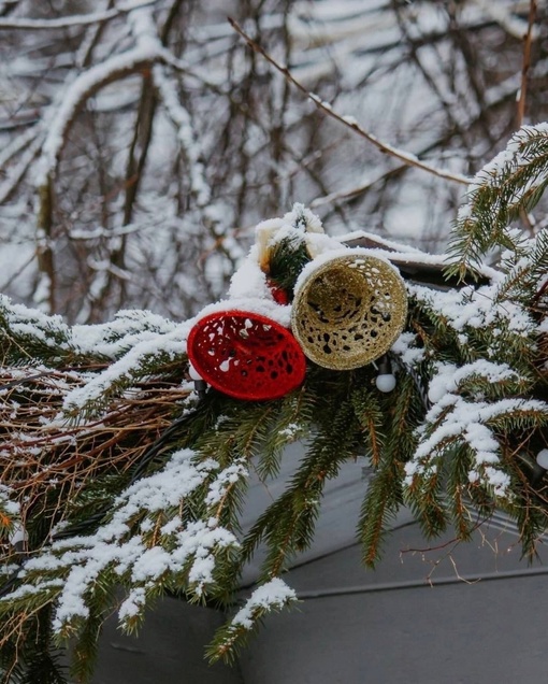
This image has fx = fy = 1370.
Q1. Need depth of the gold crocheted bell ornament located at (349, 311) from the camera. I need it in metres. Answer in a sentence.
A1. From the viewpoint of this photo, the gold crocheted bell ornament located at (349, 311) is 1.227 m away.

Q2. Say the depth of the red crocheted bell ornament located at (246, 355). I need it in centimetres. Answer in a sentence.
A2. The estimated depth of the red crocheted bell ornament located at (246, 355) from the camera is 125.5 cm.

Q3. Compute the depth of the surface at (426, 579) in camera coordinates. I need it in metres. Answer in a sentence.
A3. The surface at (426, 579) appears at a camera distance of 1.471 m.

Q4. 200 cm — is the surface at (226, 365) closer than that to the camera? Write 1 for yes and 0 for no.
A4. 1

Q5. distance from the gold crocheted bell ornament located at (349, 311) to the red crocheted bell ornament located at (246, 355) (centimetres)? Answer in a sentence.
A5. The gold crocheted bell ornament located at (349, 311) and the red crocheted bell ornament located at (246, 355) sit about 10.5 cm from each other.

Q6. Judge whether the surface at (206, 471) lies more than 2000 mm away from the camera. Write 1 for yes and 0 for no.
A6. 0

